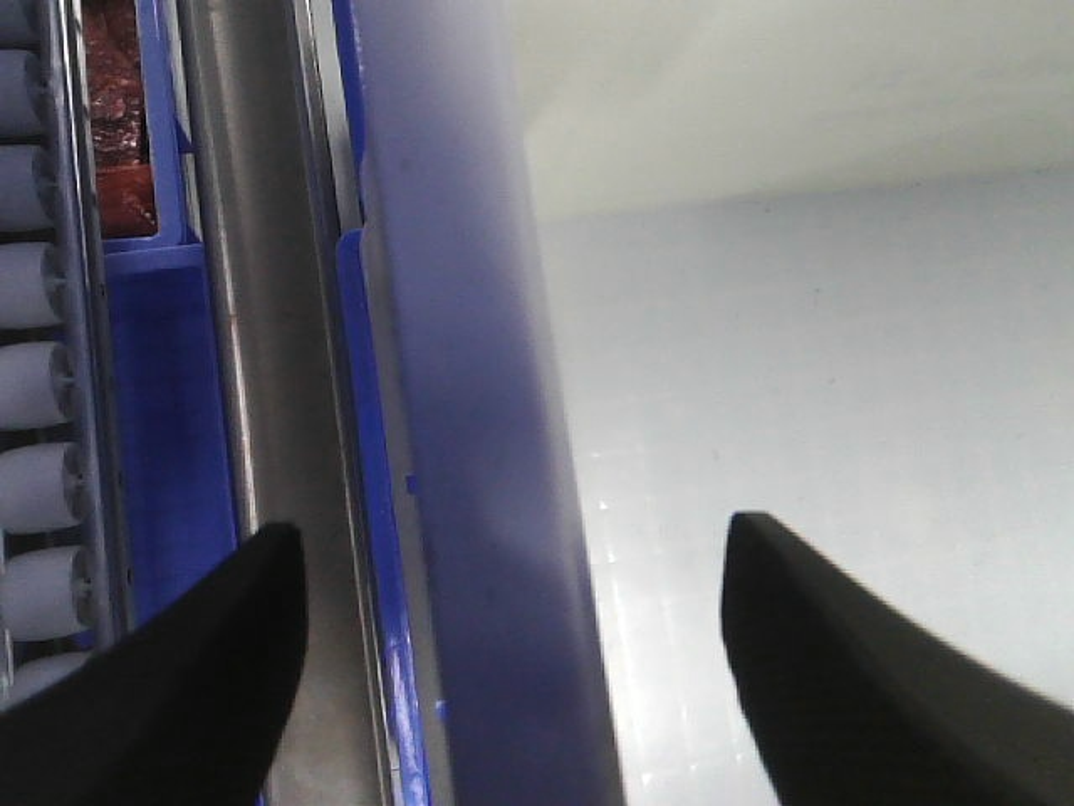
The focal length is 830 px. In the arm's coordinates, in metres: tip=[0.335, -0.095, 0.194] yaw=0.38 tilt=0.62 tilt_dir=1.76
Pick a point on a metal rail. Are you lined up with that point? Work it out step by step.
Metal rail: pixel (254, 336)
Where the gripper would land if it went straight down: (520, 574)
Gap right in the picture ≈ -0.064 m
Gap up in the picture ≈ 0.073 m
Picture right, in the arm's axes = (cos(yaw), sin(yaw)) = (cos(0.38), sin(0.38)) = (0.929, 0.371)
Picture up, in the arm's axes = (-sin(yaw), cos(yaw)) = (-0.371, 0.929)
Move = gap right × picture right + gap up × picture up = -0.064 × (0.929, 0.371) + 0.073 × (-0.371, 0.929) = (-0.087, 0.044) m
New position = tip + move = (0.335, -0.095) + (-0.087, 0.044) = (0.248, -0.051) m
Distance to move = √((-0.087)² + 0.044²) = 0.097 m
Lined up (within 0.02 m)? 0.097 ≥ 0.02, so no
